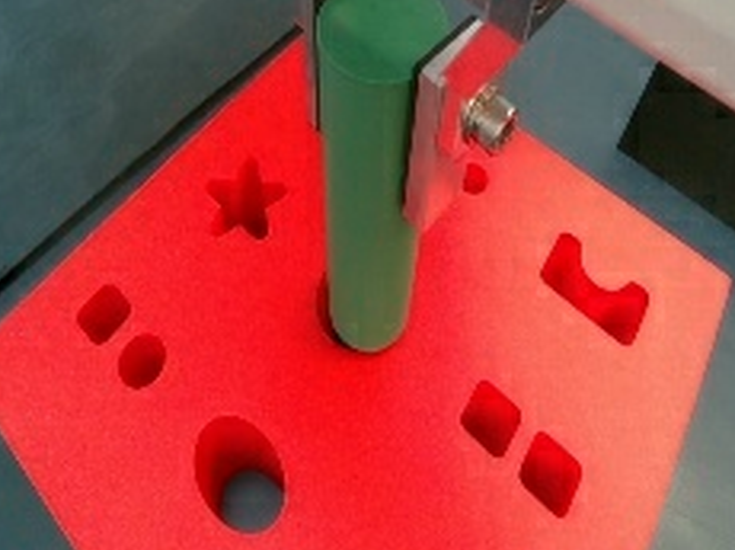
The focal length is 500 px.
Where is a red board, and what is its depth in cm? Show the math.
Position in the image: (490, 481)
Edge pixels: (49, 281), (657, 517)
Apparent span = sqrt((657 - 49)^2 + (517 - 281)^2) = 652 px
Physical span ≈ 24.5 cm
Distance = focal length * physical span / apparent span = 500 * 24.5 / 652 = 18.8 cm
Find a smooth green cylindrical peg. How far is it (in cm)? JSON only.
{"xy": [375, 33], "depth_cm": 12.4}
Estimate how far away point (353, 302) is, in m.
0.174
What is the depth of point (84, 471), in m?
0.176
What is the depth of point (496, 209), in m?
0.231
